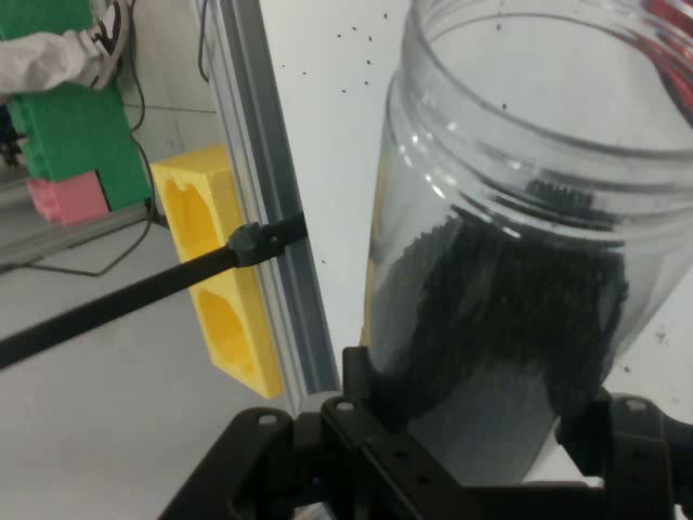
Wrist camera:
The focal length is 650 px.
more distant of the surface at (9, 477) / the surface at (225, 92): surface at (9, 477)
farther one between the surface at (201, 343) and the surface at (50, 287): surface at (50, 287)
camera-nearest of the surface at (23, 457) and the surface at (10, 275): surface at (23, 457)
the surface at (201, 406) camera range (millimeters): 1103
estimated 3D distance, the surface at (23, 457) to the surface at (9, 477) (millimeters): 41
